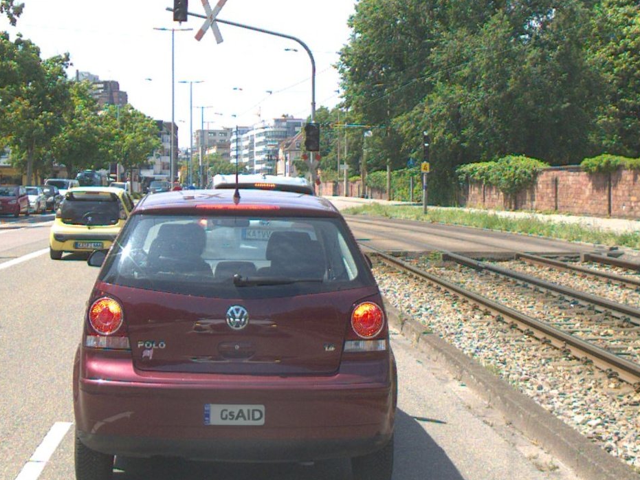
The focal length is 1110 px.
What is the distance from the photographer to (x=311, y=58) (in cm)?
2985

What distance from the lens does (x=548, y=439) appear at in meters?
7.10

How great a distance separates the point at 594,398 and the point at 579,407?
1.72 ft

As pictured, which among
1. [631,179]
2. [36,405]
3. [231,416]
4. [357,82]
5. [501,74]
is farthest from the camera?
[357,82]

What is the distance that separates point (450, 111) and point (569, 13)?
11296 mm

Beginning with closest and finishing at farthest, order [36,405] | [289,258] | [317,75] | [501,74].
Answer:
[289,258] < [36,405] < [317,75] < [501,74]

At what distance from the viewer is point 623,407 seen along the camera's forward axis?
8183 millimetres

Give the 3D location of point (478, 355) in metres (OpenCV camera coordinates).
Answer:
(1.43, 0.99, 10.27)

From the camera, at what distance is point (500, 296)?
1628cm

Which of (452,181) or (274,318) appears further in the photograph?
(452,181)

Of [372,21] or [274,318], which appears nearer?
[274,318]

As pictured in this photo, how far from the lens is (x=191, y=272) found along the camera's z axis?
557cm

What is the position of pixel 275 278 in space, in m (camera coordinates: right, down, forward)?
(-0.26, 0.21, 6.38)

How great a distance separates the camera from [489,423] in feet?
24.8

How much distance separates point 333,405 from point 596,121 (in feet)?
236

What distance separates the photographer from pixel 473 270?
2107 centimetres

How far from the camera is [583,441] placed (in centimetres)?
667

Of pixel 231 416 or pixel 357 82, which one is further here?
pixel 357 82

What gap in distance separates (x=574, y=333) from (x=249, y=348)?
7.75 meters

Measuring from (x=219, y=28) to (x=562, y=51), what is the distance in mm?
47156

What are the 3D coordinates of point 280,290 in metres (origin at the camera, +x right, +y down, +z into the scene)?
(-0.19, 0.23, 5.23)

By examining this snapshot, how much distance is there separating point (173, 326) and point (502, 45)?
6467 centimetres

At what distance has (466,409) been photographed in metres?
8.02
